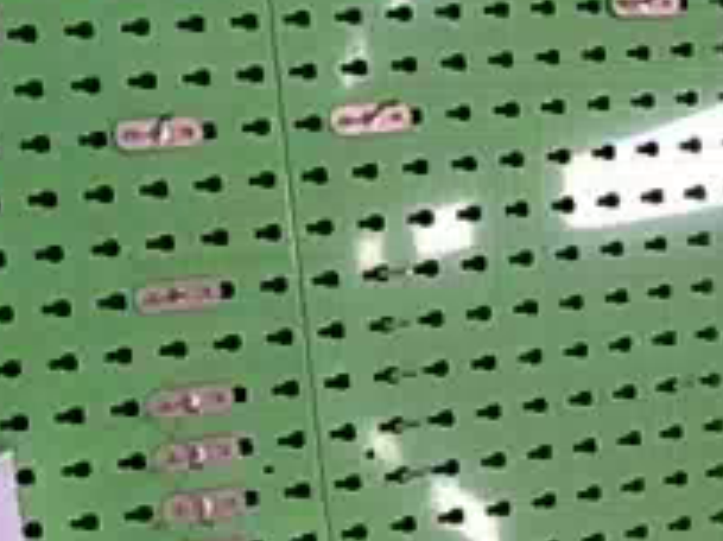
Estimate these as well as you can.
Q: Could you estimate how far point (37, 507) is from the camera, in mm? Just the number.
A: 687
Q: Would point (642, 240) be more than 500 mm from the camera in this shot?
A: Yes
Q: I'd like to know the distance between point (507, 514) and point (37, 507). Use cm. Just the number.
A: 45.4
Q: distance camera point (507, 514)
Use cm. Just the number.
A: 76.8
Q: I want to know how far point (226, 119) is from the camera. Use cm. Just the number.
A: 73.0
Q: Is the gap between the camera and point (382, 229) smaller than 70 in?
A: Yes
